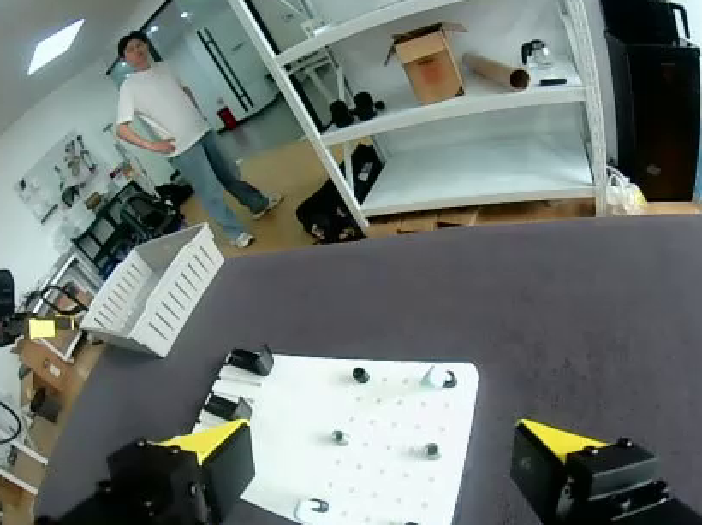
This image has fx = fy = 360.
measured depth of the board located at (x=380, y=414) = 28 centimeters
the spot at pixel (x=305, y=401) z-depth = 32 centimeters
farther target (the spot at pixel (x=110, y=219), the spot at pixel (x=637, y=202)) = The spot at pixel (x=110, y=219)
